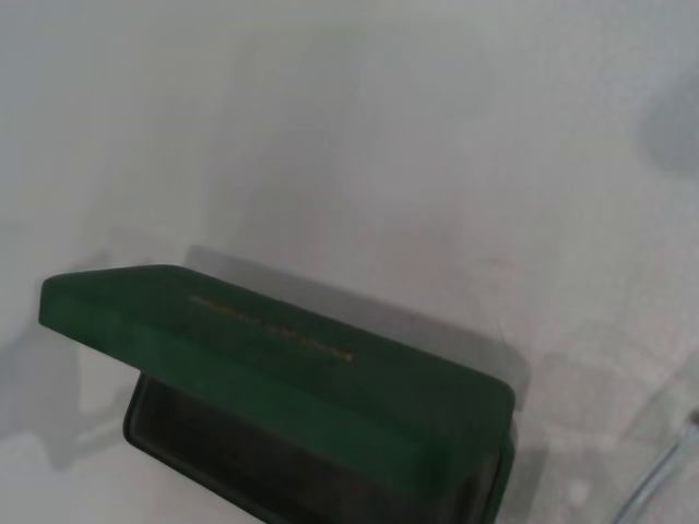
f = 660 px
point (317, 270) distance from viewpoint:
274 millimetres.
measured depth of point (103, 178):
353 millimetres.
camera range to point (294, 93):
297 millimetres.
